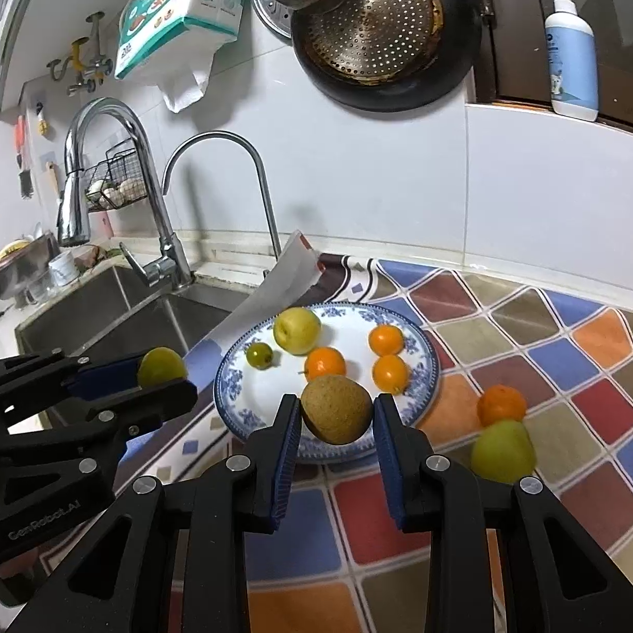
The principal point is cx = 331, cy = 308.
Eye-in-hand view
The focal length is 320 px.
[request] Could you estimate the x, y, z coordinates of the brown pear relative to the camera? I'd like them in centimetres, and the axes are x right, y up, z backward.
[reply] (0.0, -3.5, -10.9)
